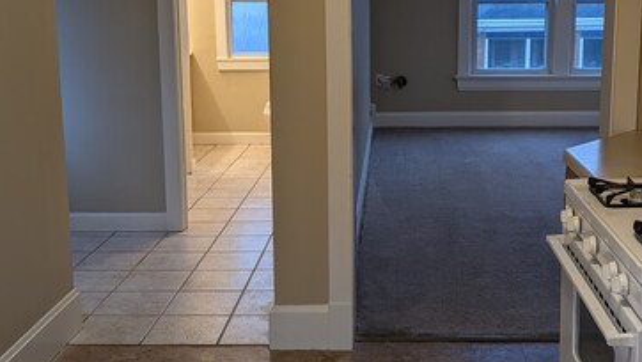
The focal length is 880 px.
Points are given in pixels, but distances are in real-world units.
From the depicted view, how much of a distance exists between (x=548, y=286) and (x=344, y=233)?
1.18 meters

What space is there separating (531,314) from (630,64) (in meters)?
1.14

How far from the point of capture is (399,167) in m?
6.66

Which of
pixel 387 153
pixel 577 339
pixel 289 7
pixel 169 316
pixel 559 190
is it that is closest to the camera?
pixel 577 339

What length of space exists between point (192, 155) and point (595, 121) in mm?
3797

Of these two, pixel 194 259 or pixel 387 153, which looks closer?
pixel 194 259

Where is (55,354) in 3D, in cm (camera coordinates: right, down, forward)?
(-97, 64, 340)

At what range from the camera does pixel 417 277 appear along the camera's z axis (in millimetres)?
4139

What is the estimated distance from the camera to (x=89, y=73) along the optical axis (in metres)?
4.90

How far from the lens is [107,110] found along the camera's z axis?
16.2 ft

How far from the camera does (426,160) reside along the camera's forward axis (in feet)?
22.7

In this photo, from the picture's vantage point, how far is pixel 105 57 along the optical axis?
4871 mm

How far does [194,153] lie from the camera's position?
7.43 meters

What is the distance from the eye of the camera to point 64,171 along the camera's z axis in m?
3.49

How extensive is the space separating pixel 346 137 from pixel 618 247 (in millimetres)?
1623

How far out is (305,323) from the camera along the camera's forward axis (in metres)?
3.35

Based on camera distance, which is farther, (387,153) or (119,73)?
(387,153)

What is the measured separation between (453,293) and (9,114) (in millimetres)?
1976

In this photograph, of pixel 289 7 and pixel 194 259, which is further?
pixel 194 259

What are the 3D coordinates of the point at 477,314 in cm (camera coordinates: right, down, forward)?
(65, 55, 363)

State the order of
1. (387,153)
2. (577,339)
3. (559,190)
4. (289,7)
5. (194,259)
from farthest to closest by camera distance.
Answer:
1. (387,153)
2. (559,190)
3. (194,259)
4. (289,7)
5. (577,339)

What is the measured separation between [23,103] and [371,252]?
80.0 inches

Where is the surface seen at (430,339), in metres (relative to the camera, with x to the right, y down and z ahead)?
(0.42, 0.61, 3.41)
